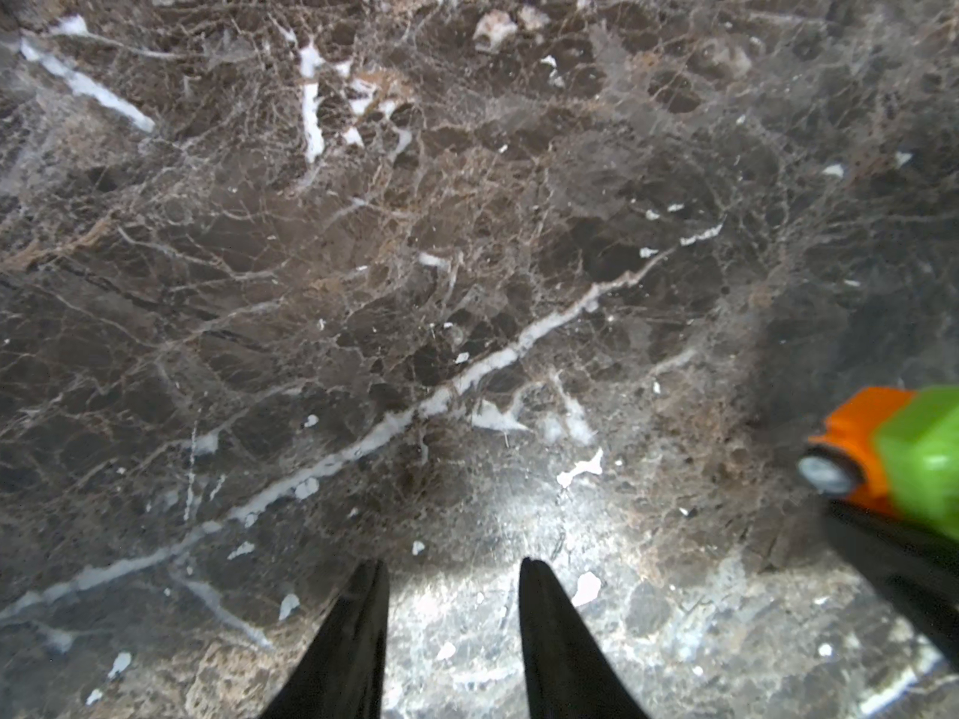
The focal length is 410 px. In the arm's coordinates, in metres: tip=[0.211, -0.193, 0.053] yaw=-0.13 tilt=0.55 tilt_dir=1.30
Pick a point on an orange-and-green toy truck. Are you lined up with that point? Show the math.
Orange-and-green toy truck: pixel (912, 453)
Spot straight below the gripper: (442, 517)
Gap right in the picture ≈ 0.103 m
Gap up in the picture ≈ 0.028 m
Picture right, in the arm's axes = (cos(yaw), sin(yaw)) = (cos(-0.13), sin(-0.13)) = (0.992, -0.130)
Picture up, in the arm's axes = (-sin(yaw), cos(yaw)) = (0.130, 0.992)
Move = gap right × picture right + gap up × picture up = 0.103 × (0.992, -0.130) + 0.028 × (0.130, 0.992) = (0.106, 0.014) m
New position = tip + move = (0.211, -0.193) + (0.106, 0.014) = (0.317, -0.179) m
Length of the move = √(0.106² + 0.014²) = 0.107 m
Lined up (within 0.02 m)? 0.107 ≥ 0.02, so no
